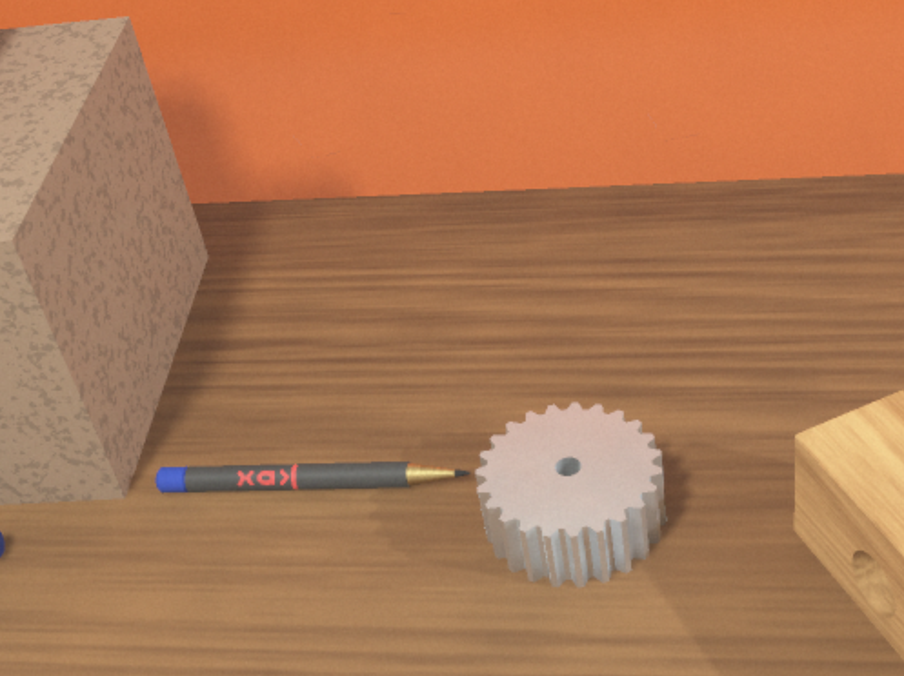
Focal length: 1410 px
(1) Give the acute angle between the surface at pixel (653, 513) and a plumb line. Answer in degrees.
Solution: ~1 deg.
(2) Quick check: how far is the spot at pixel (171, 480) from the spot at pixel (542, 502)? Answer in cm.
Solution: ~12.8 cm.
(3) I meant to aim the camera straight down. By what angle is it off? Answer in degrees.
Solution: ~51 deg.
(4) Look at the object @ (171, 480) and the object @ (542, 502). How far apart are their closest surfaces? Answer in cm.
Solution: ~0.9 cm.
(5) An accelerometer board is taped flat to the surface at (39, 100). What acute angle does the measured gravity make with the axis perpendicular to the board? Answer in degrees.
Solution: ~0 deg.
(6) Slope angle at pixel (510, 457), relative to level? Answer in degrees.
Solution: ~0 deg.
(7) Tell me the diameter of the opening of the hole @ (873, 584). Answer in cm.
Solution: ~1.9 cm.
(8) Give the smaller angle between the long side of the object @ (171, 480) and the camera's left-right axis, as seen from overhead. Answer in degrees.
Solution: ~7 deg.
